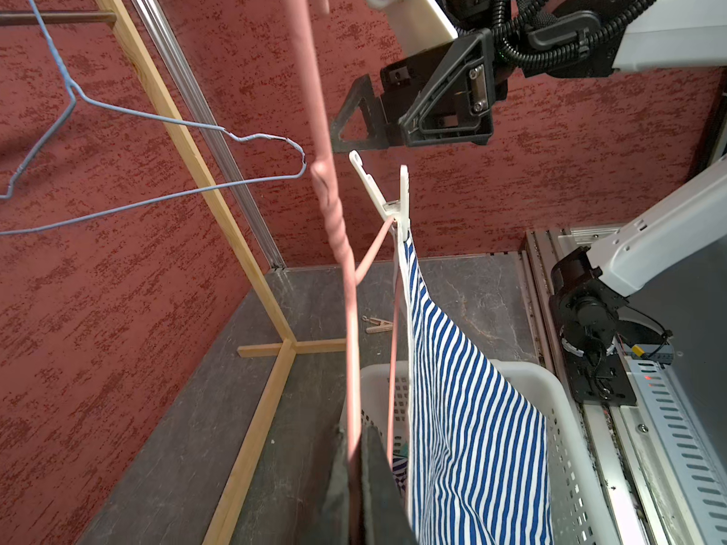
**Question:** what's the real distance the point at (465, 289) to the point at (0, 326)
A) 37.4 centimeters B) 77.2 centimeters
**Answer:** B

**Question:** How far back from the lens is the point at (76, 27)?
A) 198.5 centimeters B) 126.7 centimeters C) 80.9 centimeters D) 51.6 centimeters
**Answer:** D

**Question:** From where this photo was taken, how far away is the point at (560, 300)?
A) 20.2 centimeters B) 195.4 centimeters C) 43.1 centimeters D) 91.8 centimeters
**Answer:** C

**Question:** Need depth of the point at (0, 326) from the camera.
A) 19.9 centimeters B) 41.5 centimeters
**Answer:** B

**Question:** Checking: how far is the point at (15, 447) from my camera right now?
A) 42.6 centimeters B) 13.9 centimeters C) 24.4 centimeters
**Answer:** A

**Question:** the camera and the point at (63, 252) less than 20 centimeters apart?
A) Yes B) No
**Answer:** B

